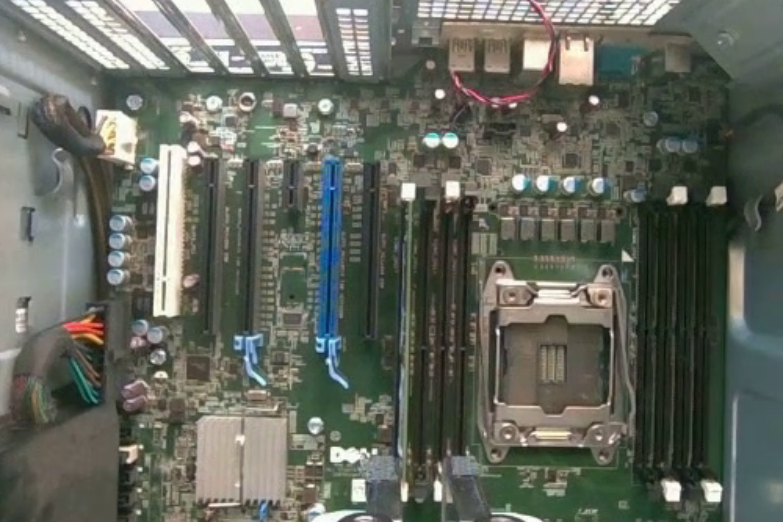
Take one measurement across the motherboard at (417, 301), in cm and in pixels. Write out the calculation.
Physical span ≈ 30.9 cm
Opposite edges: (130, 298), (720, 305)
Span in the image = √((720 − 130)² + (305 − 298)²) = 590 px
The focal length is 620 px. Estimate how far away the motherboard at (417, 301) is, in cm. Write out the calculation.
Distance = focal length × physical span ÷ span in the image = 620 × 30.9 ÷ 590 = 32.5 cm
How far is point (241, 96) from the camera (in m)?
0.325
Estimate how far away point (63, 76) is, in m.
0.287
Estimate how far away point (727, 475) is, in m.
0.318
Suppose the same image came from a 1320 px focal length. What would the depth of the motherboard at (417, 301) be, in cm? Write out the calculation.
Distance = focal length × physical span ÷ span in the image = 1320 × 30.9 ÷ 590 = 69.1 cm
